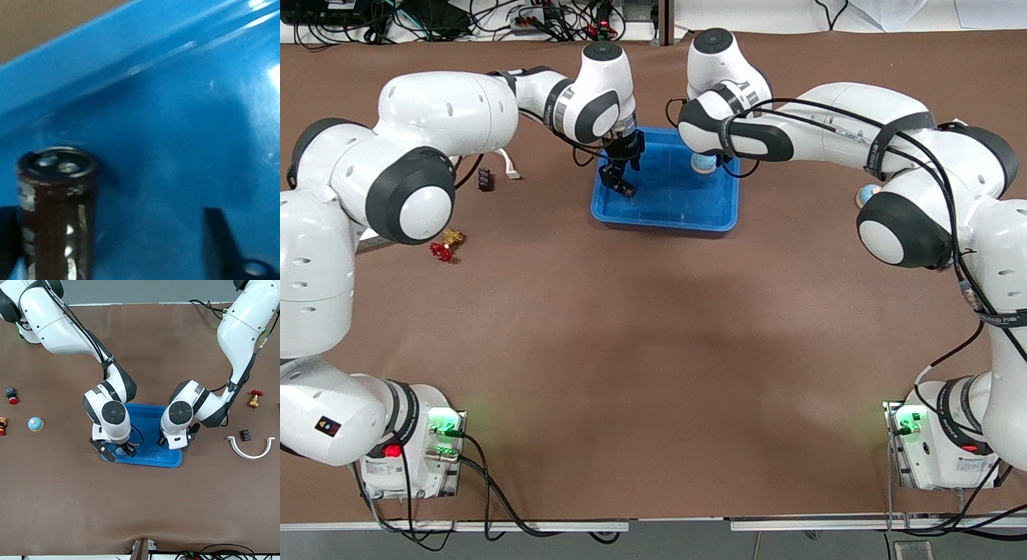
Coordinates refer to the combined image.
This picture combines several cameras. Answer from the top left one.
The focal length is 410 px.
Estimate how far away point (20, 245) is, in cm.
14.6
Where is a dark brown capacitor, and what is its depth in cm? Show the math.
Position in the image: (56, 238)
Endpoints: (22, 239), (94, 239)
Apparent span = 94 − 22 = 72 px
Physical span ≈ 2.4 cm
Distance = focal length × physical span ÷ apparent span = 410 × 2.4 ÷ 72 = 13.7 cm
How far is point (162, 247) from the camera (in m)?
0.167
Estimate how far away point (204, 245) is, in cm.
15.4
